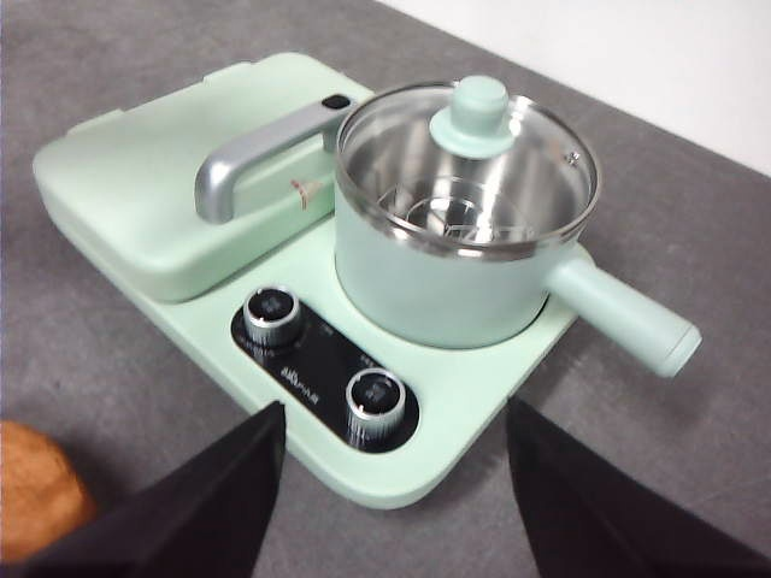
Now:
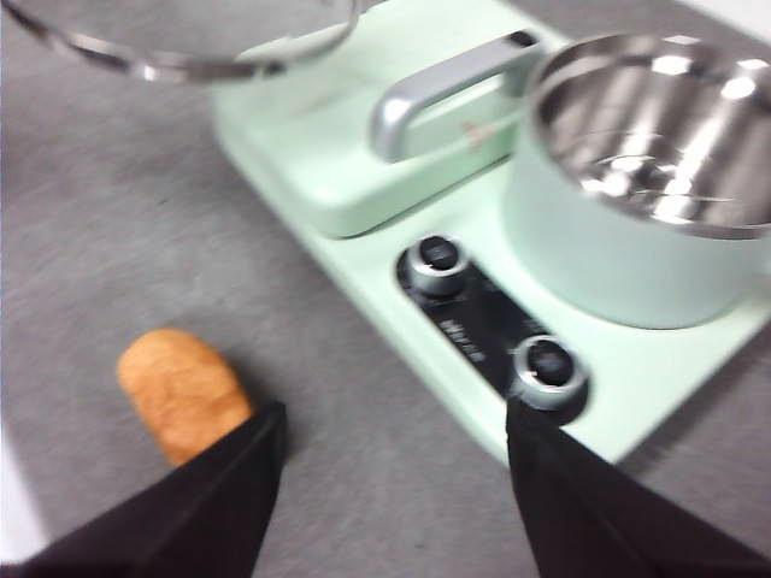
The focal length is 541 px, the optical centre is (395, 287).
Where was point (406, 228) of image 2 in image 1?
[243, 284]
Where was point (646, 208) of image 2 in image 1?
[432, 245]
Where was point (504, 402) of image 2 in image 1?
[341, 438]
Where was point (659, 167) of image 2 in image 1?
[467, 204]
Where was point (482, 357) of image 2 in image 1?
[317, 398]
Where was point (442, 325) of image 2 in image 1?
[280, 374]
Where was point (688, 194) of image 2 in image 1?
[492, 226]
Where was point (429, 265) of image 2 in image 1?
[264, 317]
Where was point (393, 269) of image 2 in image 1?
[230, 325]
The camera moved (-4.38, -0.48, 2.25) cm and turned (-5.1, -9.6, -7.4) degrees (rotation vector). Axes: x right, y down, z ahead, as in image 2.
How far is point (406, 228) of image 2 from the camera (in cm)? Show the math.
Same point in image 1: (243, 284)
Lens distortion: small
Without the rotation = (243, 284) rotated by (5.1, 9.6, 7.4) degrees = (341, 223)
Shift in x = 341 - 406 = -65 px
Pixels from centre = 341 - 395 = -54 px
Depth = (focal length * move right - pixels from centre * move ahead) / shift = (541 * (-4.38) - (-54) * 2.25) / (-65) = (-2369.58 - (-121.5)) / (-65) = -2248.08 / (-65) = 34.6 cm
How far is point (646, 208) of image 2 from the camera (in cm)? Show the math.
Same point in image 1: (432, 245)
Lens distortion: small
Without the rotation = (432, 245) rotated by (5.1, 9.6, 7.4) degrees = (534, 206)
Shift in x = 534 - 646 = -112 px
Pixels from centre = 534 - 395 = 139 px
Depth = (focal length * move right - pixels from centre * move ahead) / shift = (541 * (-4.38) - 139 * 2.25) / (-112) = (-2369.58 - 312.75) / (-112) = -2682.33 / (-112) = 23.9 cm
